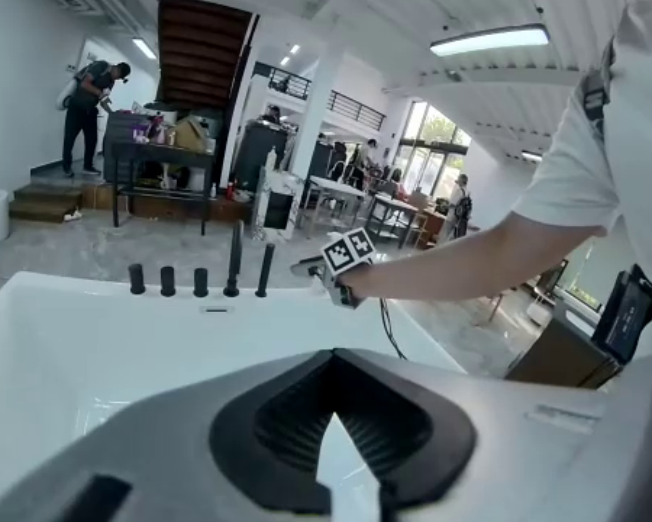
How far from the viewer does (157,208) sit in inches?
85.31

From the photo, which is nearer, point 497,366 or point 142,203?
point 497,366

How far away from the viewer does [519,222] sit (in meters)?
0.273

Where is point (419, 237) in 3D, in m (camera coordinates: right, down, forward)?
(1.932, -0.479, 4.312)

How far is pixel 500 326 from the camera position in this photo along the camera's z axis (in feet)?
7.466

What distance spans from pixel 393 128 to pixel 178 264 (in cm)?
549.9

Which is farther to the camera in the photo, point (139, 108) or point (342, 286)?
point (139, 108)

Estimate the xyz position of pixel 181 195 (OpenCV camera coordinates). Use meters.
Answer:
(-1.609, -0.716, 2.113)

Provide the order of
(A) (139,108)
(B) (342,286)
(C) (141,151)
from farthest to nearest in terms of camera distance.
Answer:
(A) (139,108)
(C) (141,151)
(B) (342,286)

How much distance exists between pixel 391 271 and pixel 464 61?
3.342 metres

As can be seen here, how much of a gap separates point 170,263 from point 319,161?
7.846 ft

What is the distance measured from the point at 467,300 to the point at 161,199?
4.090 metres

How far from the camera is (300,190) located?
244.2 cm

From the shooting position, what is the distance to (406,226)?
152.73 inches

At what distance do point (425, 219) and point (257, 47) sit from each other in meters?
4.128

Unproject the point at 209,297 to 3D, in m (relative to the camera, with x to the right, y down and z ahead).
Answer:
(-0.375, 0.123, 0.658)

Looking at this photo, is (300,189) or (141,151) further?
(300,189)

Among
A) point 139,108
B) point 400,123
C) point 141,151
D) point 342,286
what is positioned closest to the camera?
point 342,286

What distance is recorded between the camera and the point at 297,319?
0.735m

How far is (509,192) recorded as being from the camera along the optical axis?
3.794 metres

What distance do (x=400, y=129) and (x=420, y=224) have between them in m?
2.477

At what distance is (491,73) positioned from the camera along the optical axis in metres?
1.730

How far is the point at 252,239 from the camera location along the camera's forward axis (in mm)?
2462
